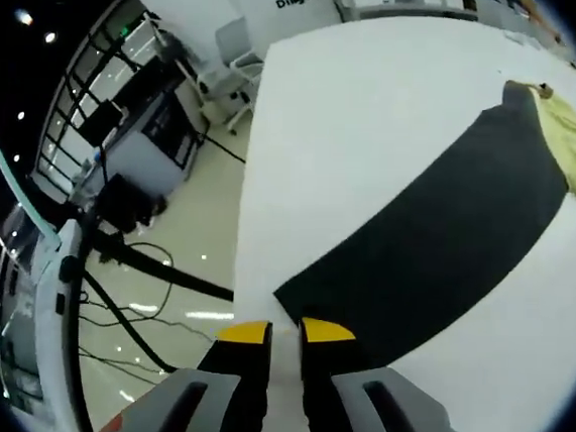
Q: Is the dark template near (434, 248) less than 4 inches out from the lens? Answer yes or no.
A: No
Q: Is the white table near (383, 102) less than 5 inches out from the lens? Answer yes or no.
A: No
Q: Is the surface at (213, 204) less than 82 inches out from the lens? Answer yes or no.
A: Yes
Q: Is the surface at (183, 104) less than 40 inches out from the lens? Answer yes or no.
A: No
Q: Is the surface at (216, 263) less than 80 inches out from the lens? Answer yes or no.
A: Yes
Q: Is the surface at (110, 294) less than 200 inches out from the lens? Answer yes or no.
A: Yes
